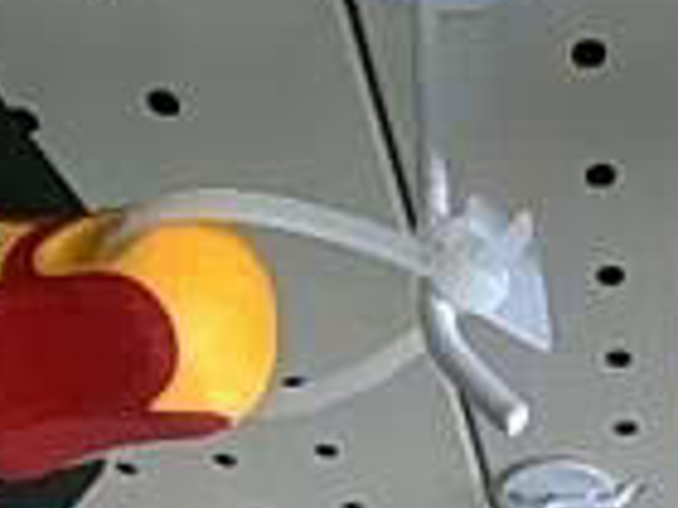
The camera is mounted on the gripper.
camera-to-hook @ [433, 84] distance (inches)	8
sensor-to-spot at [612, 16] distance (inches)	7
3D distance between the spot at [254, 476] and the hook @ [433, 84] (inches)	6
the spot at [612, 7] distance from viewpoint (inches)	7
the spot at [254, 476] to the spot at [602, 234] depth separation (inches)	3
distance from camera to the spot at [138, 191] (inches)	9
distance camera to the spot at [104, 21] (inches)	8
